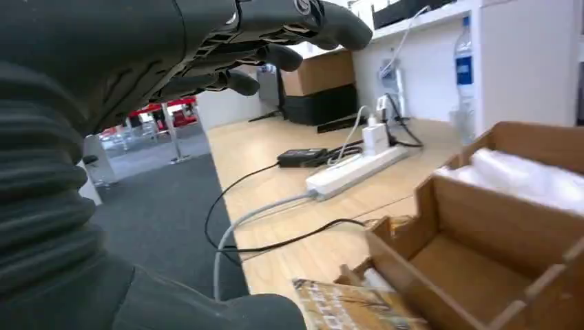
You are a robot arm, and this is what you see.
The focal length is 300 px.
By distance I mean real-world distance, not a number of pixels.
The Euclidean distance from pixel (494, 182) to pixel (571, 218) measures 61 millimetres.
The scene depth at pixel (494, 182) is 207 millimetres.
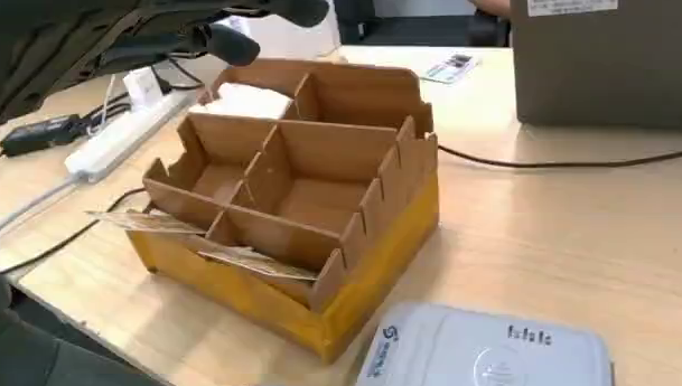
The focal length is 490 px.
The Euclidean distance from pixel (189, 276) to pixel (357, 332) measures 150 millimetres.
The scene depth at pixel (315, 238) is 299 millimetres.
